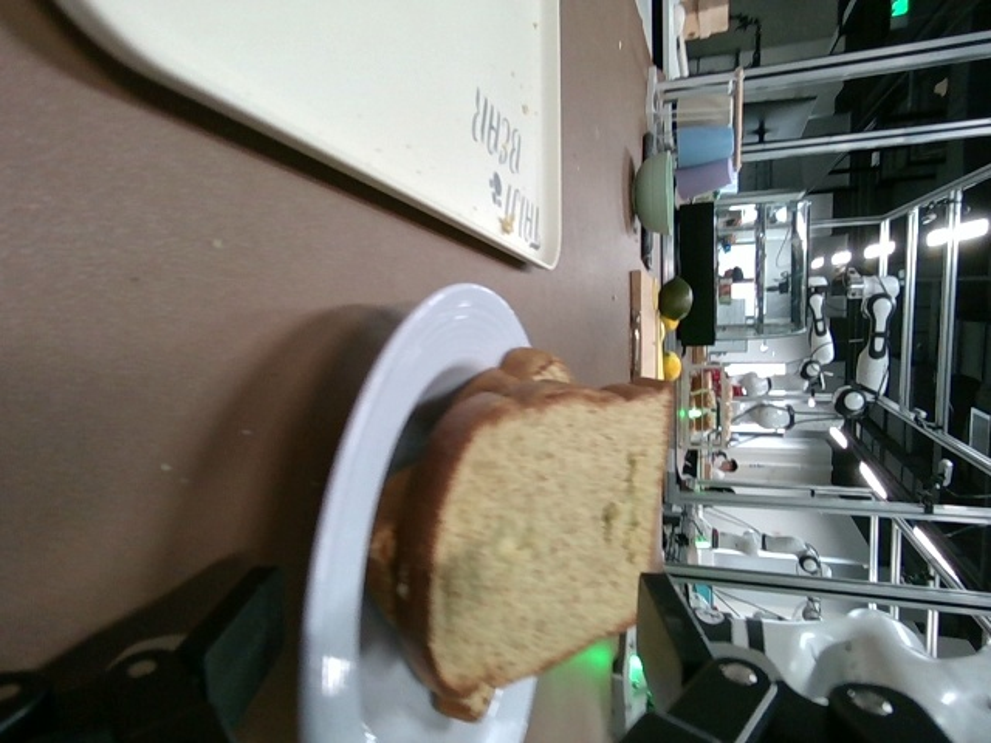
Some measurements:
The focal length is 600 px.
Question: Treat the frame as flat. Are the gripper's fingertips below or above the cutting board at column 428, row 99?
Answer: The gripper's fingertips appear below the cutting board at column 428, row 99 in the frame.

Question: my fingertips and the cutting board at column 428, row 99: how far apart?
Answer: roughly 0.212 m

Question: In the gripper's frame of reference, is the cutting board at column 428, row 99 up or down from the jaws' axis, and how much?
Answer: The gripper should go 0.176 m up.

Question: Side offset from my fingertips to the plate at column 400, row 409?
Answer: Probably 0.020 m to the left.

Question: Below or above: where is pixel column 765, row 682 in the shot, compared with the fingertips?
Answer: Pixel column 765, row 682 appears below the fingertips in the shot.

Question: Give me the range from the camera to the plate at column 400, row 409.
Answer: Around 0.180 m.

